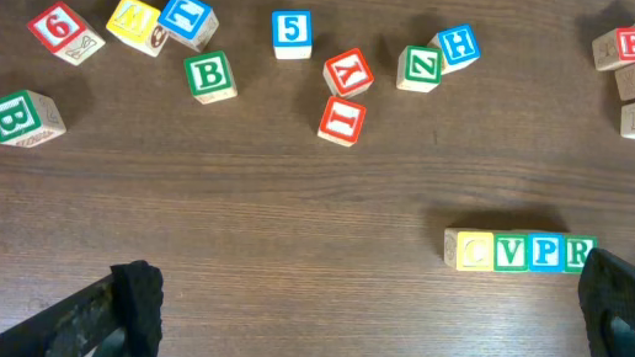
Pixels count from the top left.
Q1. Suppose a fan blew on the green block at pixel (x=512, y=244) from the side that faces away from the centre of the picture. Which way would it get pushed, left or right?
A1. left

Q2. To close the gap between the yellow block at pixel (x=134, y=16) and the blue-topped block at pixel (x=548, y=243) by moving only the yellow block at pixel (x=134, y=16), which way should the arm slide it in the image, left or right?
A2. right

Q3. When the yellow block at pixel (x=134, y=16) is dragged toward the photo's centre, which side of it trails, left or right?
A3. left

